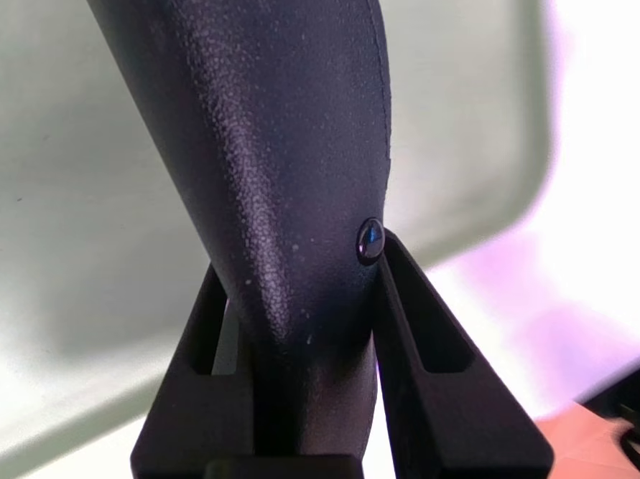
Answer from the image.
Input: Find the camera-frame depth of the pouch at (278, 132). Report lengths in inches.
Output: Around 2.5 inches
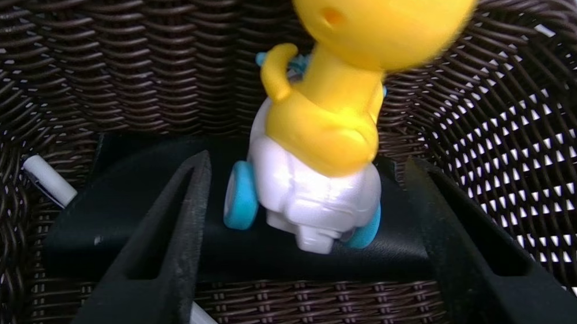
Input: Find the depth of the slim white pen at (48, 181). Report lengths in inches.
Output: Around 6.9 inches
